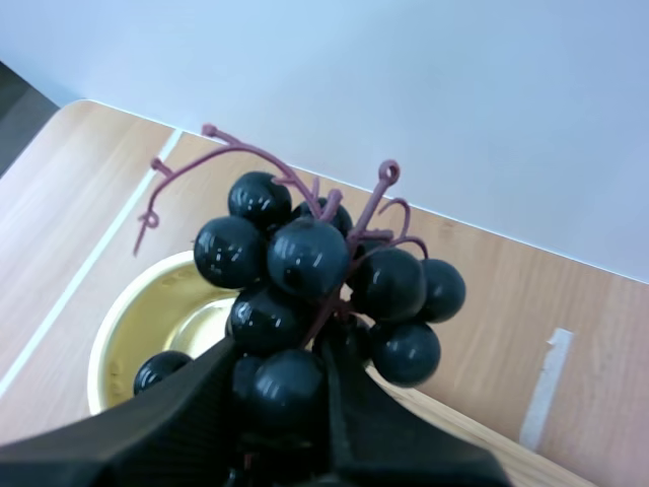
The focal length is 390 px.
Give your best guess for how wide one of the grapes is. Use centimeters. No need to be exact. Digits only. 2
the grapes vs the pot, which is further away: pot
